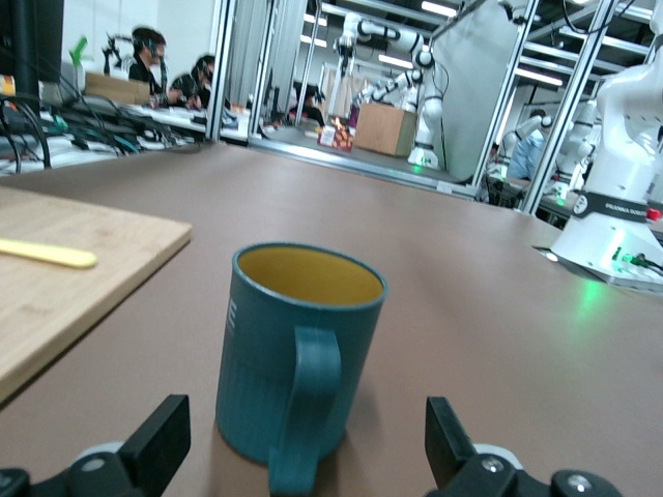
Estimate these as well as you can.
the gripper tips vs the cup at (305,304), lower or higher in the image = lower
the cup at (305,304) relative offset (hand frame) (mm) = 2 left; 40 up; 8 forward
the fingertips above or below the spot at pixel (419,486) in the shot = above
